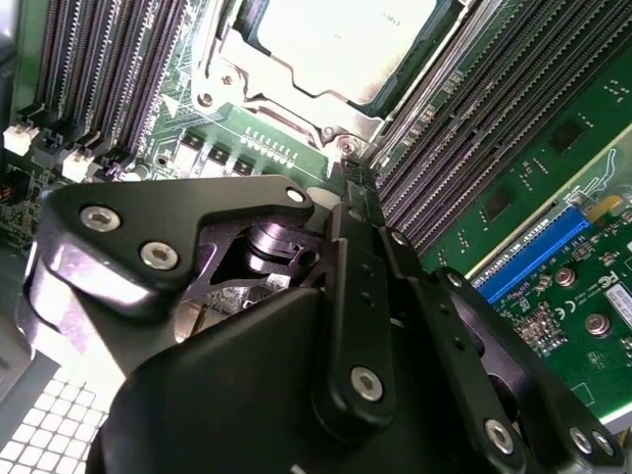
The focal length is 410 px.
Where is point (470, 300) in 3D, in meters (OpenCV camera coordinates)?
(0.045, 0.018, 0.117)

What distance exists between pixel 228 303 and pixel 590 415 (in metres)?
0.15

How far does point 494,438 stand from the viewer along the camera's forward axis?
7.0cm

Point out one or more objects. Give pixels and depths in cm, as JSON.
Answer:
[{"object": "cpu cover", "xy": [264, 90], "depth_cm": 13.4}]

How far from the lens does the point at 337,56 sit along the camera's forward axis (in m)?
0.13

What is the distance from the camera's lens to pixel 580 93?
0.13 meters

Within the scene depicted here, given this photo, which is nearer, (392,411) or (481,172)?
(392,411)

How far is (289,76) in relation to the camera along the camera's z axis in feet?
0.43

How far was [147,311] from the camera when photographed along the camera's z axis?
0.228ft

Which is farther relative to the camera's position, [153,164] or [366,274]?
[153,164]

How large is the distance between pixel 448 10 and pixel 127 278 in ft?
0.38

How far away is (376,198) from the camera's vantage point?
0.14 meters

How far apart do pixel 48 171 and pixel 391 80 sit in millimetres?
139

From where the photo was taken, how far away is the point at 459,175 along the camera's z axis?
0.494ft

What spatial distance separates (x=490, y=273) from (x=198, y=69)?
0.14 m

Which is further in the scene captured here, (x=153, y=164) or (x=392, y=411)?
(x=153, y=164)

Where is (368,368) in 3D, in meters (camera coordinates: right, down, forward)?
(0.009, 0.023, 0.072)

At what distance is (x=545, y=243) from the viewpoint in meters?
0.16
